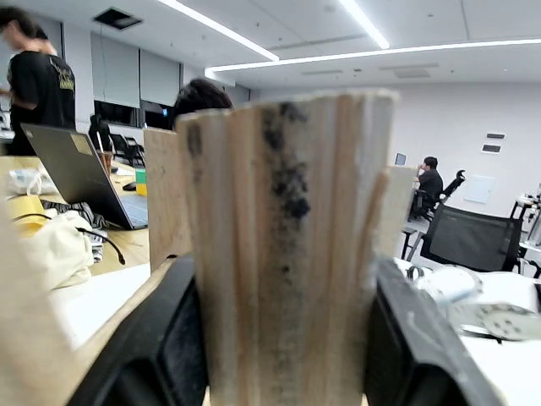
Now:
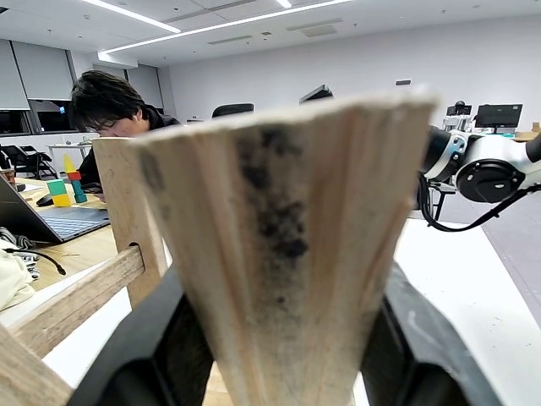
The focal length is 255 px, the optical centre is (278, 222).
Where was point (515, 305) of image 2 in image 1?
out of view
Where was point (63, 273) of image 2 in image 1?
[123, 263]
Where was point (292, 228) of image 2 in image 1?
moved
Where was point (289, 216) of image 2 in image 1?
moved
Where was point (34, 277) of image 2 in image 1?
[96, 260]
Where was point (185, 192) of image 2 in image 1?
moved
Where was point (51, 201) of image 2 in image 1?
[134, 188]
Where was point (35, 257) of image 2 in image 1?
[104, 239]
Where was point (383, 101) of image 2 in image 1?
moved
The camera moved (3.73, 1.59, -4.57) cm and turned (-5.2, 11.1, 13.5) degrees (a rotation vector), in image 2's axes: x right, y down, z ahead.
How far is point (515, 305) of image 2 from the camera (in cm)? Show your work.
In image 1: out of view, so can't triangulate
Depth ≈ 35.4 cm
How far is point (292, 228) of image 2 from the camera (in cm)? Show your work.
In image 1: it moved, so can't triangulate
Depth ≈ 5.3 cm
